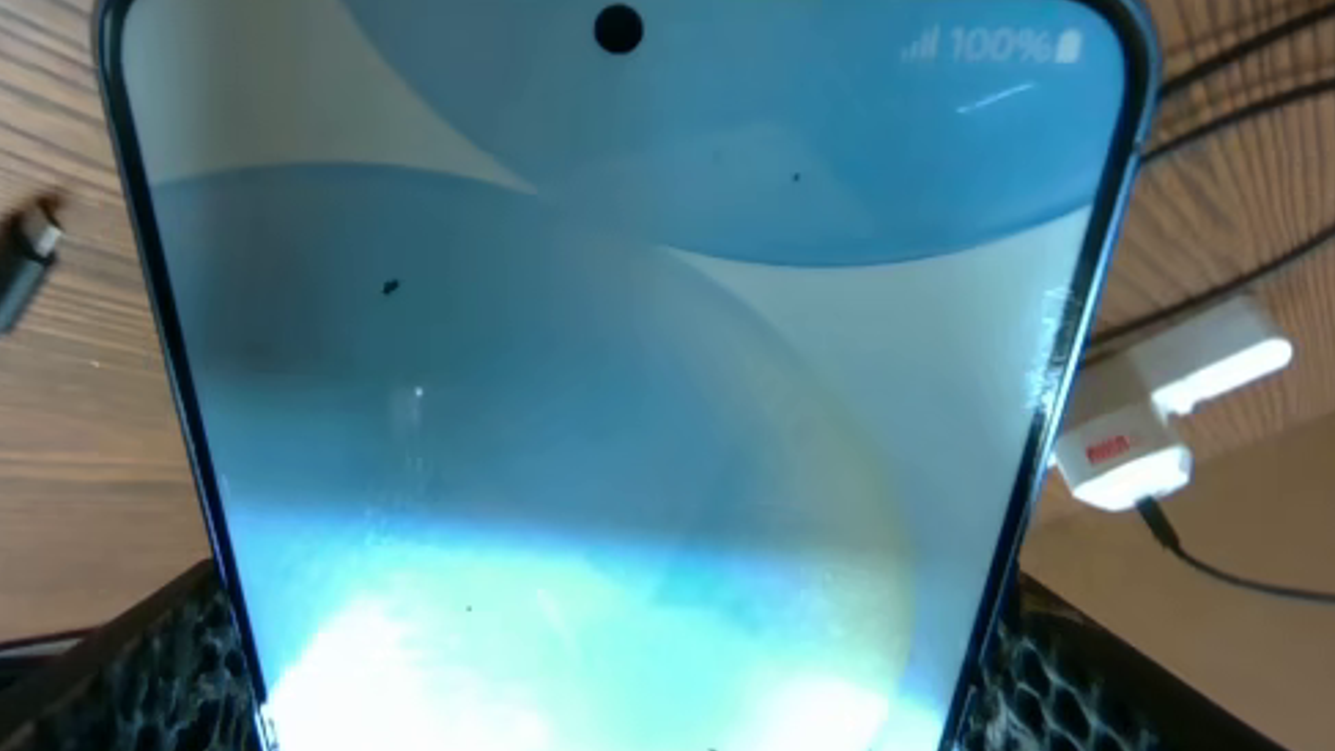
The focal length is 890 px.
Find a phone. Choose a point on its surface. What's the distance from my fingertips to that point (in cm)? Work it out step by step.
Where the fingertips would meet: at (618, 610), depth ≈ 9.5 cm
Phone: at (629, 220), depth ≈ 7.0 cm
Ahead = object depth - fingertip depth = 7.0 - 9.5 = -2.5 cm
Right of the fingertips ≈ 0.1 cm
Down from the fingertips ≈ -3.9 cm
Distance = √(ahead² + right² + down²) = √((-2.5)² + 0.1² + (-3.9)²) = 4.6 cm
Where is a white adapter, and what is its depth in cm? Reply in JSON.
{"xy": [1122, 456], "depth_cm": 38.9}
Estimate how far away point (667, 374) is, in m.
0.07
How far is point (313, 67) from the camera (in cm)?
6.5
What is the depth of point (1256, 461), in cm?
70.9
